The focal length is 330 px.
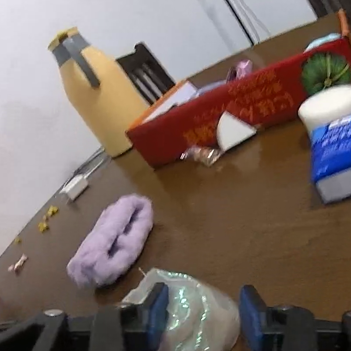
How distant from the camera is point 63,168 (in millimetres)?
951

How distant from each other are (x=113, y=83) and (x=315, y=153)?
0.549m

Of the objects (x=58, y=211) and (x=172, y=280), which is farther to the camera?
(x=58, y=211)

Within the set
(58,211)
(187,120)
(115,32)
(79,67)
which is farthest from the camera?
(115,32)

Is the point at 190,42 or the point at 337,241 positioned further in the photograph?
the point at 190,42

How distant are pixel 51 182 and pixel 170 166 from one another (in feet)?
1.864

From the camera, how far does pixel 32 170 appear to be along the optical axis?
2.850 ft

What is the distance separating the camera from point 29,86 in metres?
0.913

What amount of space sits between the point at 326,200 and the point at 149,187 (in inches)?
10.70

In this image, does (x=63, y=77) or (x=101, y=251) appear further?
(x=63, y=77)

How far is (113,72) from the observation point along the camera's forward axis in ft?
2.245

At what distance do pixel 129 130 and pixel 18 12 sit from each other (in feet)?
2.731

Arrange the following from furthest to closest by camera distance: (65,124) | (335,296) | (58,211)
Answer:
(65,124) → (58,211) → (335,296)

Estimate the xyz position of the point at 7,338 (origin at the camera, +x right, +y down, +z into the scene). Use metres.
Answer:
(-0.047, 0.042, 0.072)

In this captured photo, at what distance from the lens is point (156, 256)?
281mm

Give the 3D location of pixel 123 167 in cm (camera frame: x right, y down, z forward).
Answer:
(-10.1, -1.6, 63.1)

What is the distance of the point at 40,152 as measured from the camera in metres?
0.903

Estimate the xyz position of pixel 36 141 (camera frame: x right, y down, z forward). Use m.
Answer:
(-0.409, -0.108, 0.899)

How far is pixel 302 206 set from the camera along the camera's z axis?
8.70 inches

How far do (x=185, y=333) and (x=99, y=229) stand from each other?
0.637ft

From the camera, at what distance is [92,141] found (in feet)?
3.464

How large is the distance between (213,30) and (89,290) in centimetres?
195.2

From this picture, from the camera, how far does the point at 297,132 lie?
32.4 centimetres
